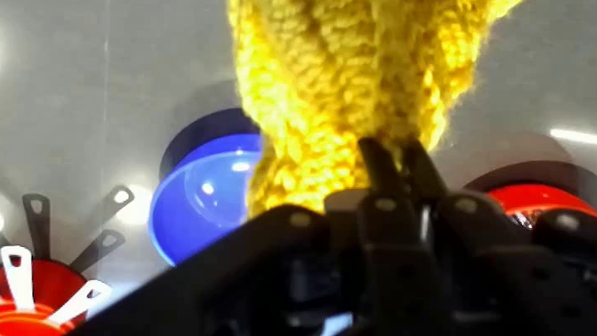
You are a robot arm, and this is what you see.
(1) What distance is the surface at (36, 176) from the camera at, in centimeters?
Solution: 45.3 cm
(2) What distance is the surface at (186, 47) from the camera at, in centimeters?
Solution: 38.8 cm
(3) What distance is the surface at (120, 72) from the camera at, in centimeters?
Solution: 39.8 cm
